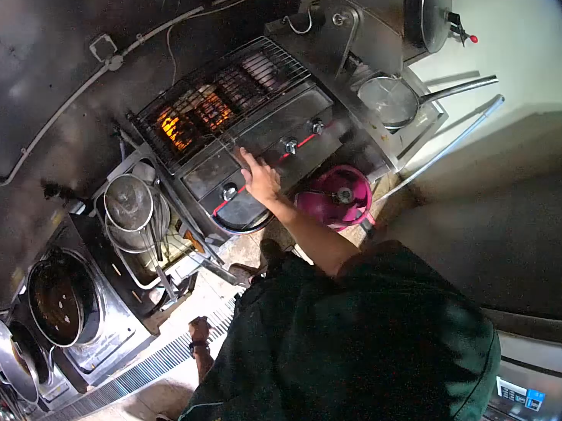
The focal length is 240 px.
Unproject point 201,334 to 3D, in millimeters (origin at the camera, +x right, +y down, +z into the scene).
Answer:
(-220, 351, 572)

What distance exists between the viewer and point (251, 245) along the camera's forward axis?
4.703 ft

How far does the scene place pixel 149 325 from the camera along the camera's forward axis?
0.674 m

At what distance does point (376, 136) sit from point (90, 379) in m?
1.500

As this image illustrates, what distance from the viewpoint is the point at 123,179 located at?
660mm

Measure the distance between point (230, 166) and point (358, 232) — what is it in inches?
43.84

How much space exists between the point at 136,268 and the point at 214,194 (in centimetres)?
39.2

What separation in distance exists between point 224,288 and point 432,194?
1547mm

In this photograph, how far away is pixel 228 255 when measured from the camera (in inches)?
54.76

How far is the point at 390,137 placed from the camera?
0.800 meters

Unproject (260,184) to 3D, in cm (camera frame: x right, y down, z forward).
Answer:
(-4.9, -6.4, 56.9)

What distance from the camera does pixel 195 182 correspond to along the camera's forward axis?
0.630 metres

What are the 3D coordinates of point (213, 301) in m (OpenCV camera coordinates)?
(-0.419, 0.577, 1.365)

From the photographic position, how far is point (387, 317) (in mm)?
375

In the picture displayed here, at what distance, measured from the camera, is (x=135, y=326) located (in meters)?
0.630

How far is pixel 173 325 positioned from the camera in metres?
1.323
